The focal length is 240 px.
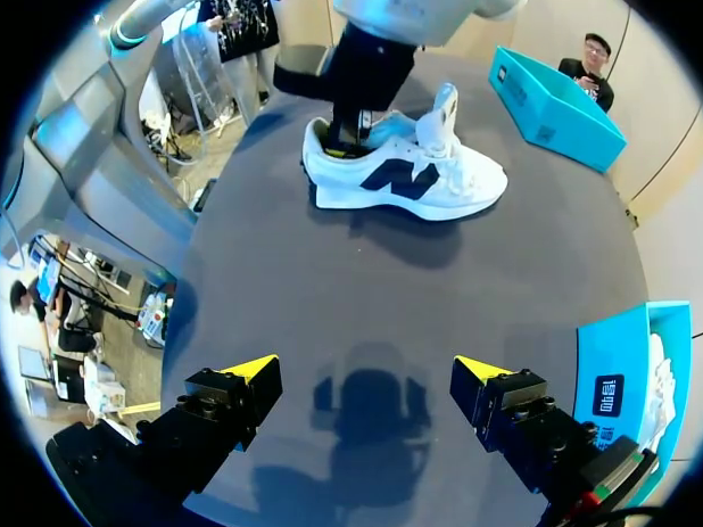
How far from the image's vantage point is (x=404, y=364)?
9.94 inches

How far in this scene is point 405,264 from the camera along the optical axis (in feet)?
0.982

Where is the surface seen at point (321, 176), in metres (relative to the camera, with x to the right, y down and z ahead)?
(-0.039, -0.111, 0.292)

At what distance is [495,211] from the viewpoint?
1.038ft

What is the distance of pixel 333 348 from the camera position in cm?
26.9

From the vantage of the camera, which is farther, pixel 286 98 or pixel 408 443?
pixel 286 98

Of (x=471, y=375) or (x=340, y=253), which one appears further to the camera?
(x=340, y=253)

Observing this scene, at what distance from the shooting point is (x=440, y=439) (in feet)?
0.688

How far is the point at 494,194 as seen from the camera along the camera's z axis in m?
0.279

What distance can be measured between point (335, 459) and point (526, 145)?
2.165 ft

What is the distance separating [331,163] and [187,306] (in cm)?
30.4

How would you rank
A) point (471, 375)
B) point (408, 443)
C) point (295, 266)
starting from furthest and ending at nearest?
point (295, 266) → point (408, 443) → point (471, 375)

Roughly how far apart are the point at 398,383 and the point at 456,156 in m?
0.280

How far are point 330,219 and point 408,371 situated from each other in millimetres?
228

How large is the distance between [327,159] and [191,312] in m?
0.297

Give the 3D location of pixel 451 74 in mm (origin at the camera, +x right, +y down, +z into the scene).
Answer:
(291, -589, 518)

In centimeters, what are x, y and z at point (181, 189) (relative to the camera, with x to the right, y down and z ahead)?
(-144.2, -63.3, 157.9)

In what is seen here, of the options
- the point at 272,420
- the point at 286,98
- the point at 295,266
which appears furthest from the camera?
the point at 286,98

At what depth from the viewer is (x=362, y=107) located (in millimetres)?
188

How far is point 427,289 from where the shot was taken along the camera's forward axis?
283 millimetres

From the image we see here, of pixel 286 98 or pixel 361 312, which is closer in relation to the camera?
pixel 361 312

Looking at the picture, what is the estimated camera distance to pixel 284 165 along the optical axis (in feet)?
1.297

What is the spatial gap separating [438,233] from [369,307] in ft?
0.455
